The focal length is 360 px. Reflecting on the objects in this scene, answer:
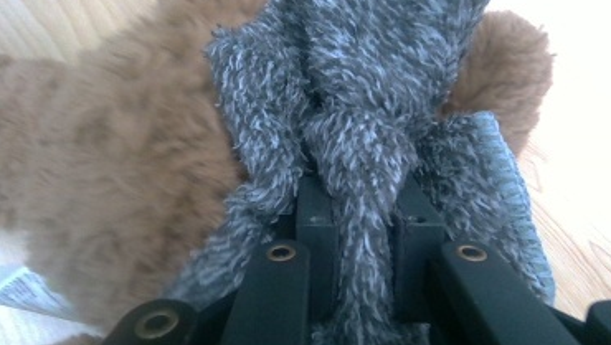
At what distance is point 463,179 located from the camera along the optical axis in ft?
0.308

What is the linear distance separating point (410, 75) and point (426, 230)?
1.72 inches

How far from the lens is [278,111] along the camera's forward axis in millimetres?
104

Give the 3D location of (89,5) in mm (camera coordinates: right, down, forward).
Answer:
(-153, -119, 262)

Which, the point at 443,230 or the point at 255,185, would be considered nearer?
the point at 443,230

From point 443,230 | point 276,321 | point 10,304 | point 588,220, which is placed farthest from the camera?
point 588,220

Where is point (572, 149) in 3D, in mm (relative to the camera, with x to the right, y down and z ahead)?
(171, -15, 221)

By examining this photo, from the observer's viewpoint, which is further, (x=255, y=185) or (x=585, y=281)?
(x=585, y=281)

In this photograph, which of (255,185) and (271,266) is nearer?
(271,266)

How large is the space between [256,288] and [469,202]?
2.38 inches

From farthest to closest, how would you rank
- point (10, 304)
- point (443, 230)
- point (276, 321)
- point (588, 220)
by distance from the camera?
point (588, 220), point (10, 304), point (443, 230), point (276, 321)

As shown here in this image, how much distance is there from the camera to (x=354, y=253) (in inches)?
3.18

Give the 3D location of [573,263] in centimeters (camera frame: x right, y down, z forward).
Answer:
(15.1, 5.1, 19.4)

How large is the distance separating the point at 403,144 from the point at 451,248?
31 millimetres

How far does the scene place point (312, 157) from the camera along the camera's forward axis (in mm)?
96

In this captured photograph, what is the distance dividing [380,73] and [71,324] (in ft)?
0.626

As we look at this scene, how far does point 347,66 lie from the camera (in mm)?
96

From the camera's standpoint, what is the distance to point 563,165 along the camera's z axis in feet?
0.709

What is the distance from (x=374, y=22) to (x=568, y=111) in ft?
0.678

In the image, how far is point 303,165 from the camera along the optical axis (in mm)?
101

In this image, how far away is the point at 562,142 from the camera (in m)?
0.222

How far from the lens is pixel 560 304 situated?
7.30 inches
